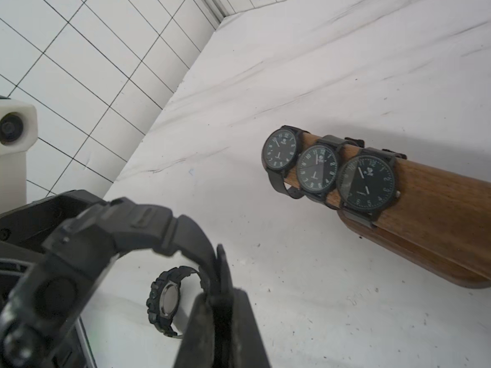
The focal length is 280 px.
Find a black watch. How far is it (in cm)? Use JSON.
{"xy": [368, 177], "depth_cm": 21.1}
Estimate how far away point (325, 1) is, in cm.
52.4
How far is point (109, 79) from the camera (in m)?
0.671
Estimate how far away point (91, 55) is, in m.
0.640
